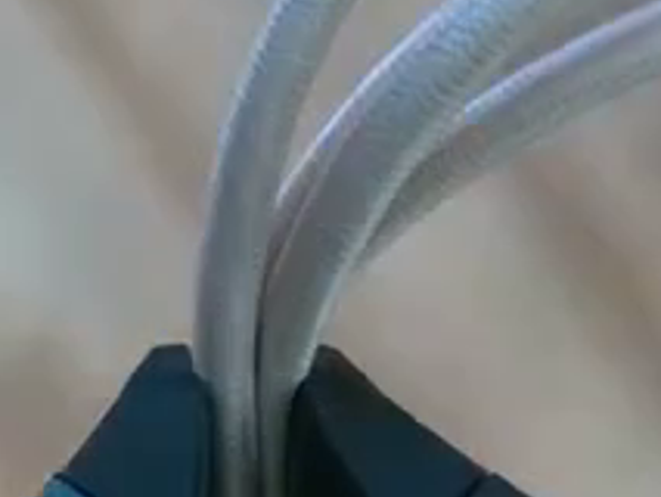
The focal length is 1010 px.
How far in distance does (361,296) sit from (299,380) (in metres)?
0.144

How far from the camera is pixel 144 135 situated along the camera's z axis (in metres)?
0.234

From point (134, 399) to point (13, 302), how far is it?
5.64 inches

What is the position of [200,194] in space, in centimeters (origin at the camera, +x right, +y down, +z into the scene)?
(-3.1, -1.3, 23.6)

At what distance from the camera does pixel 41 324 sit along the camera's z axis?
0.225 m

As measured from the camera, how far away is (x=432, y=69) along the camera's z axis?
99mm

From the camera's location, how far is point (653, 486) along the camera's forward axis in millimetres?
262

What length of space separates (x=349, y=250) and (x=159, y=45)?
151 millimetres

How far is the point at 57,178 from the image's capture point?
0.228 meters

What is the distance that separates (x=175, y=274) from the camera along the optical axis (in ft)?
0.768

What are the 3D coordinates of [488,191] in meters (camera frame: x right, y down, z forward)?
(0.037, -0.014, 0.255)

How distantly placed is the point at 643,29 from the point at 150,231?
0.142 metres

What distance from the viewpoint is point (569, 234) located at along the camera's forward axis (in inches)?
10.26

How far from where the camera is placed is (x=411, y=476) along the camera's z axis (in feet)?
0.260

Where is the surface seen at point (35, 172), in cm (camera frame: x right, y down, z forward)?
(-6.9, -1.8, 22.7)

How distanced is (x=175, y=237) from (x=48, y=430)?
53 mm

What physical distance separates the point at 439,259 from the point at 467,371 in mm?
28

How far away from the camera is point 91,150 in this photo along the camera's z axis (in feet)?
0.756
